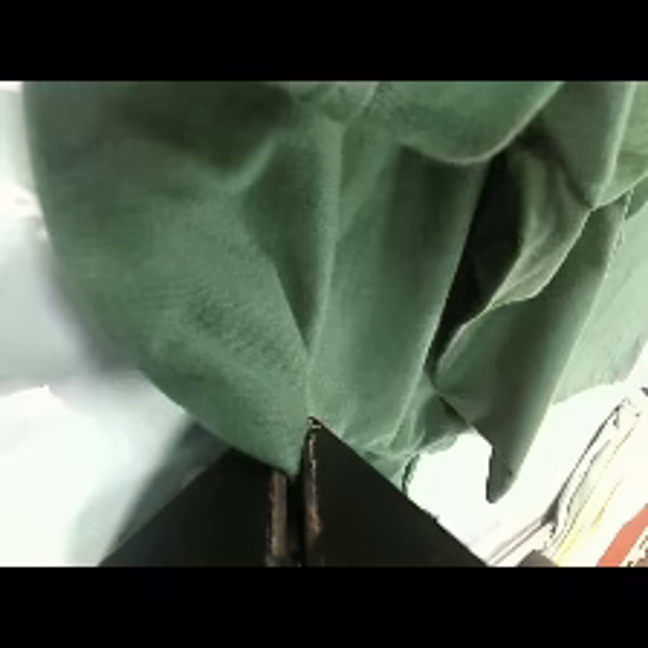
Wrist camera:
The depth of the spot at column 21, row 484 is 15 cm.
